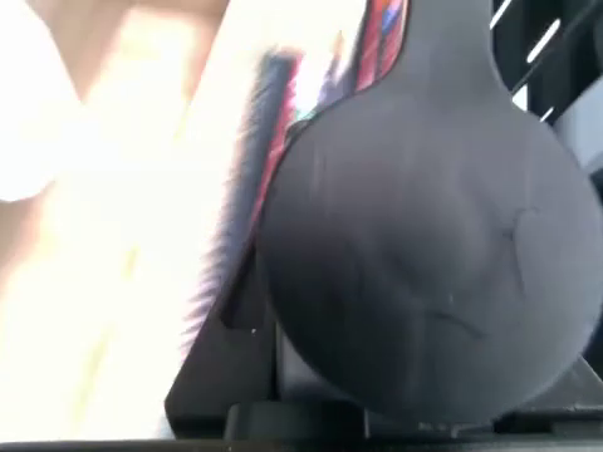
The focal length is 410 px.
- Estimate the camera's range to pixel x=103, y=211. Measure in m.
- approx. 0.628 metres
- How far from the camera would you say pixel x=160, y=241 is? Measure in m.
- approx. 0.475 metres
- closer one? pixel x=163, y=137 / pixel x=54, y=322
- pixel x=54, y=322
